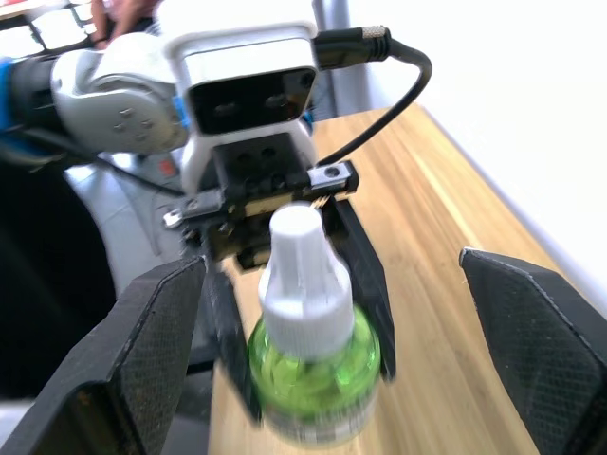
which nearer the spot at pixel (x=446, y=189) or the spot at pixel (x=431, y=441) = the spot at pixel (x=431, y=441)
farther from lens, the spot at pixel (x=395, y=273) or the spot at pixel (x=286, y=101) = the spot at pixel (x=395, y=273)
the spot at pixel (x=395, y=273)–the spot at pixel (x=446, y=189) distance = 5.3 in
